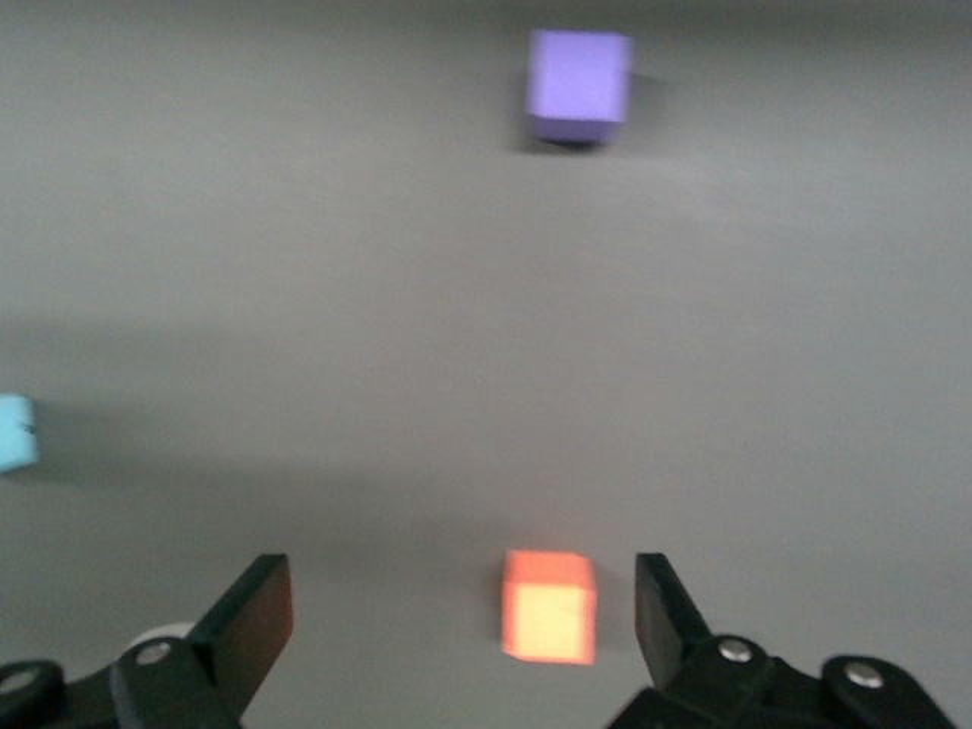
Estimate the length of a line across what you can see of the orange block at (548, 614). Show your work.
Physical span ≈ 8.7 cm
Edge pixels: (547, 663), (551, 552)
Span in pixels = √((551 − 547)² + (663 − 552)²) = 111 px
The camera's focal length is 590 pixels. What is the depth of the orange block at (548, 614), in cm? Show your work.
Distance = focal length × physical span / span in pixels = 590 × 8.7 / 111 = 46.2 cm
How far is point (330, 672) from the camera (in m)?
0.55
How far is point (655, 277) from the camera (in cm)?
48.7
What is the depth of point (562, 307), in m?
0.49
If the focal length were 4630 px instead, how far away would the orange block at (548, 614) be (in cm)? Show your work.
Distance = focal length × physical span / span in pixels = 4630 × 8.7 / 111 = 362.9 cm
